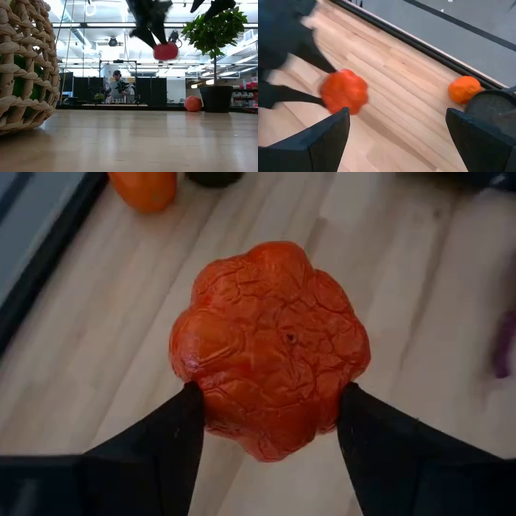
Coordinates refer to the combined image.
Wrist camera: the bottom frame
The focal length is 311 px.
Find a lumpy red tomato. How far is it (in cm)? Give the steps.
Position in the image: (271, 346)
Edges: (219, 260), (316, 433)
Apparent size = √((316 − 219)² + (433 − 260)²) = 198 px
Real size ≈ 7.1 cm
Distance from the camera = focal length × real size ÷ apparent size = 311 × 7.1 ÷ 198 = 11.2 cm
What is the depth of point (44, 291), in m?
0.342
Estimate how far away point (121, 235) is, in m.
0.358
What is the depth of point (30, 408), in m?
0.312
